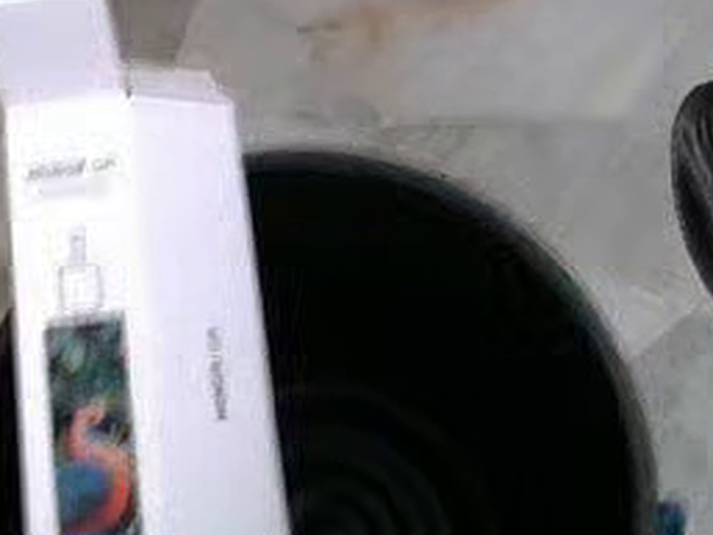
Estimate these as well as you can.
Q: Which is the closer of the two, the spot at (398, 505) or the spot at (278, 48)?
A: the spot at (398, 505)
Q: How far is the spot at (140, 428) from where the picture was taken? Give it in cm.
A: about 47.5 cm
Q: Where along the depth axis is the spot at (198, 486), counting from the camera? Give it in cm.
A: about 48.0 cm
Q: what depth is the spot at (26, 300) at
Give it in cm.
A: about 48.0 cm
Q: i need the depth for the spot at (148, 361)
Give it in cm.
A: about 48.1 cm
Q: At what distance from the camera does the spot at (90, 176) appear? Give it in cm.
A: about 48.9 cm
